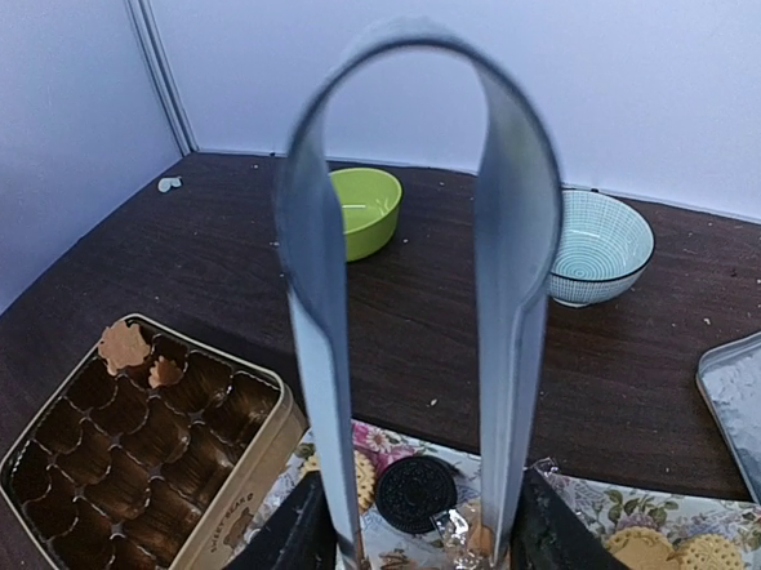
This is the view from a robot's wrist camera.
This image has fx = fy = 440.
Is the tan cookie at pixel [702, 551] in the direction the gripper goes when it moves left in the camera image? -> no
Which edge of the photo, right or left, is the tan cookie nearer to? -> right
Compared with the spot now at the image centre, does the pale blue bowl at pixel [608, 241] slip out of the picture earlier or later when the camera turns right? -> later
